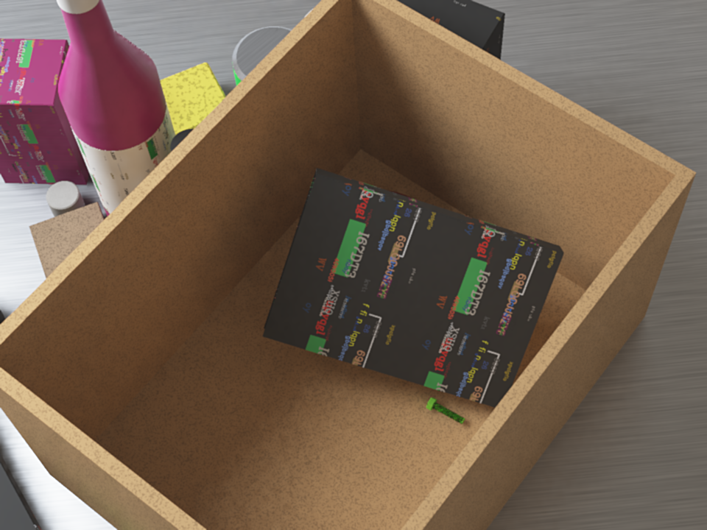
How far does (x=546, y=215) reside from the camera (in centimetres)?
102.8

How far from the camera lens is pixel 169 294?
998mm

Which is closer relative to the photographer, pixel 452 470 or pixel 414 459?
pixel 452 470

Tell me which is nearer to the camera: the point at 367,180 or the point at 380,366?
the point at 380,366

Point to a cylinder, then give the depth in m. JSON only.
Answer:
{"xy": [64, 198], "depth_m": 1.118}

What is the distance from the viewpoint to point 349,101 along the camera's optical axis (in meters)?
1.08

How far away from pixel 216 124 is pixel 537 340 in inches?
13.04

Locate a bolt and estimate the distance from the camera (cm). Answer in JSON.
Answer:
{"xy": [444, 411], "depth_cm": 102.5}

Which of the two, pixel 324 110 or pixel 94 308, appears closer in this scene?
pixel 94 308

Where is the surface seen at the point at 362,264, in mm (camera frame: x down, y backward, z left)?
(0, -979, -7)

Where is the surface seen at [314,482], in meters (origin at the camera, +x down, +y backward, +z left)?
(0.170, -1.008, 0.031)

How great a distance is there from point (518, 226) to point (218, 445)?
30.5cm

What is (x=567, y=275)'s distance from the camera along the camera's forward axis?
1.08 metres

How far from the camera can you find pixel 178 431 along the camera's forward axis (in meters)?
1.03

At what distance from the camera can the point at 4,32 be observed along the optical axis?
1240 mm

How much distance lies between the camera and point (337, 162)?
112.8 centimetres

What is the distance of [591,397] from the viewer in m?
1.04

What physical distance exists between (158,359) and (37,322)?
0.20m

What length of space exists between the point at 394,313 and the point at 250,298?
153 mm
